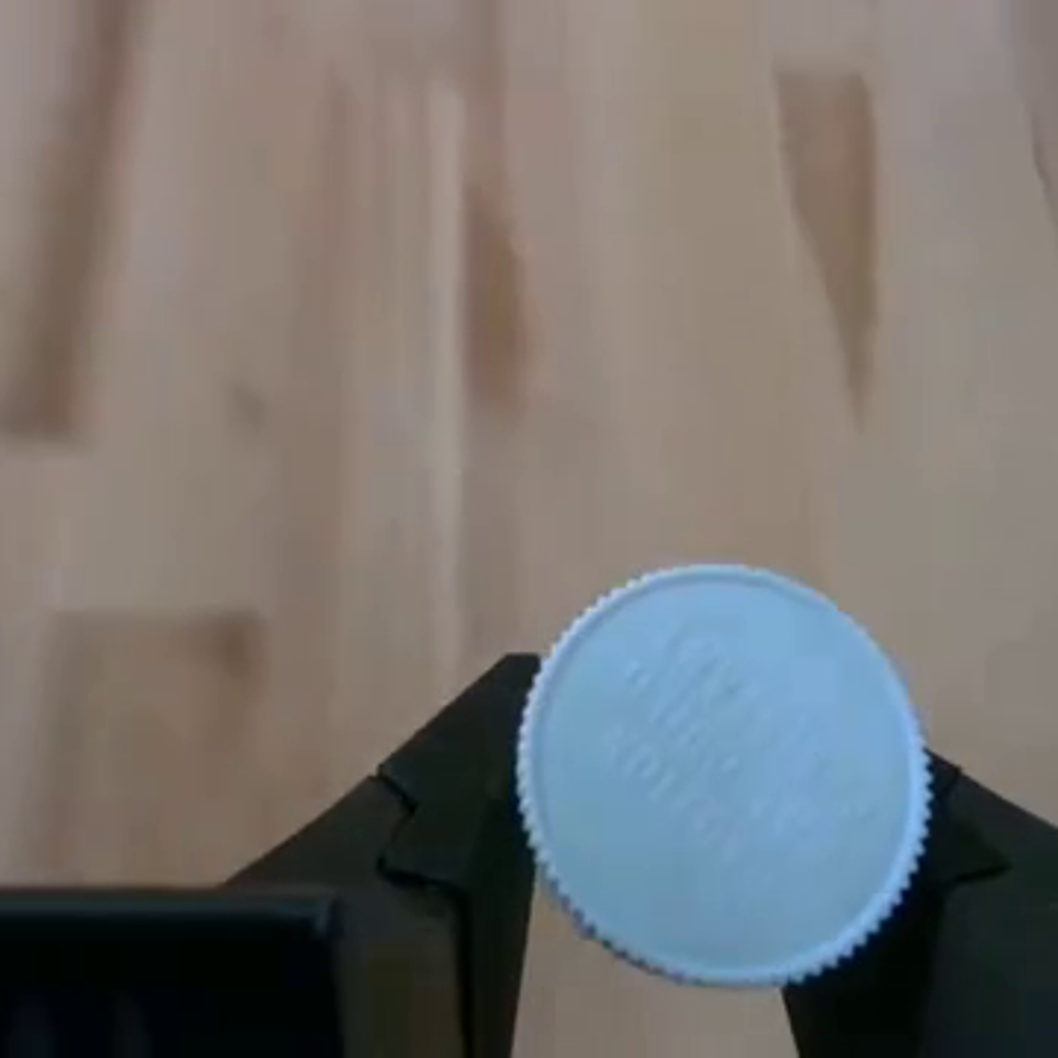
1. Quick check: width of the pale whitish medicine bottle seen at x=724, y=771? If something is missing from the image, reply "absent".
~3.0cm
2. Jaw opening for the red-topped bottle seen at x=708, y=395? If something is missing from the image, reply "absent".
absent
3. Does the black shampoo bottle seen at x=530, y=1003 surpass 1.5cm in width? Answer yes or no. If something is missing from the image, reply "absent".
absent
